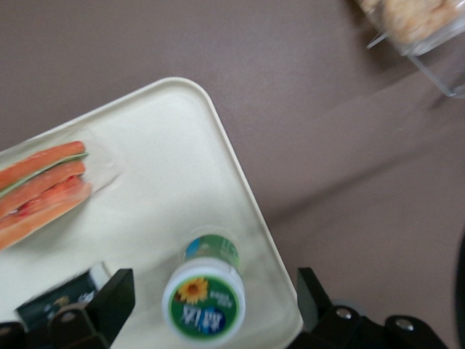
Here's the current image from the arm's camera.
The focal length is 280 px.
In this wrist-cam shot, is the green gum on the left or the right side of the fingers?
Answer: left
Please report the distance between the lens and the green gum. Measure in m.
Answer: 0.176
